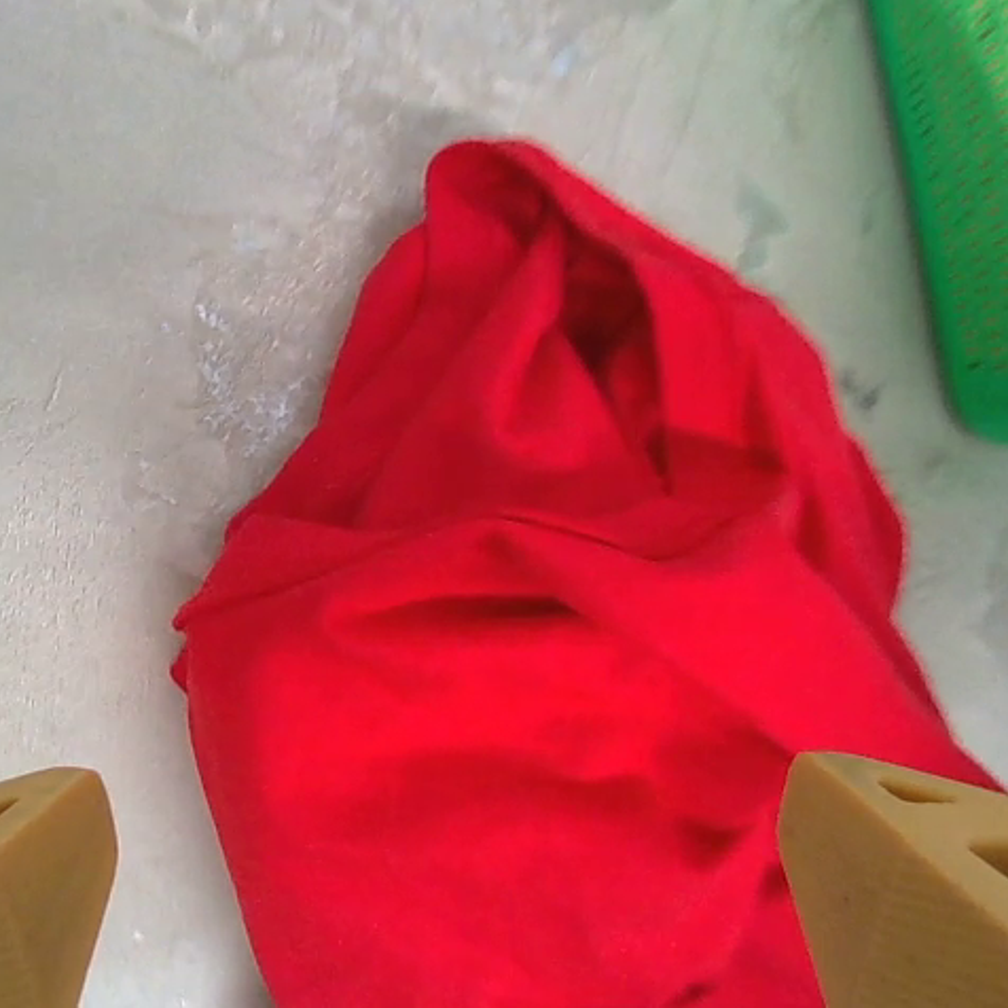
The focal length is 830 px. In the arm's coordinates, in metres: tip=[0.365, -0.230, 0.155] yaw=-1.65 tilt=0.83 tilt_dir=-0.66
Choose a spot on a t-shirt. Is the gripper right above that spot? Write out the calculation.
T-shirt: at (568, 627)
Spot straight below the gripper: (204, 735)
Offset right in the image ≈ 0.067 m
Offset up in the image ≈ 0.024 m
Image right, in the arm's axes = (cos(yaw), sin(yaw)) = (cos(-1.65), sin(-1.65)) = (-0.079, -0.997)
Image up, in the arm's axes = (-sin(yaw), cos(yaw)) = (0.997, -0.079)
Move = offset right * image right + offset up * image up = 0.067 * (-0.079, -0.997) + 0.024 * (0.997, -0.079) = (0.019, -0.069) m
Goal = tip + move = (0.365, -0.230) + (0.019, -0.069) = (0.384, -0.299) m
Length of the move = sqrt(0.019^2 + (-0.069)^2) = 0.072 m
Lined up (within 0.02 m)? 0.072 >= 0.02, so no
